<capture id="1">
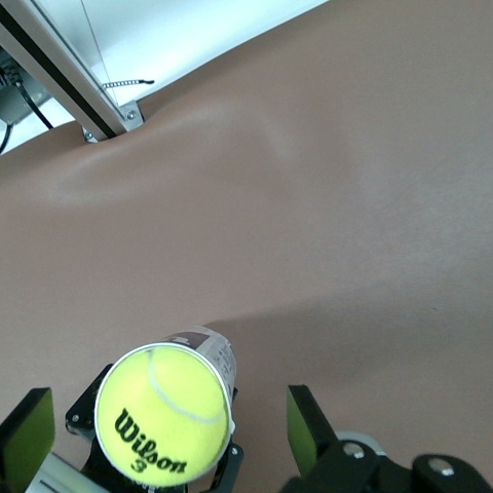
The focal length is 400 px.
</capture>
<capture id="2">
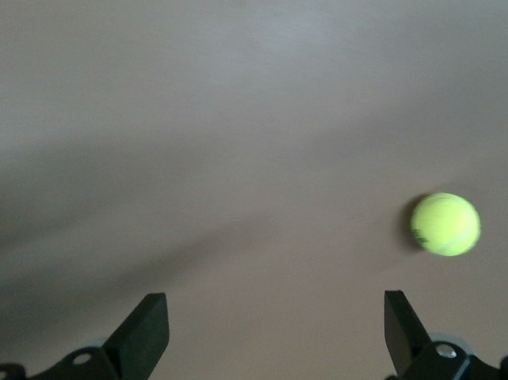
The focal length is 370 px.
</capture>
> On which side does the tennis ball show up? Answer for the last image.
right
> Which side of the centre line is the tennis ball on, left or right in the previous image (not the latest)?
left
